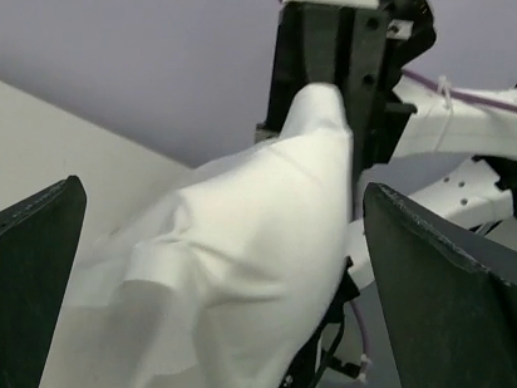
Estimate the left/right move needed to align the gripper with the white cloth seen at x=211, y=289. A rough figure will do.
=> Left by 6 mm
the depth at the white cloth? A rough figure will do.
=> 197 mm
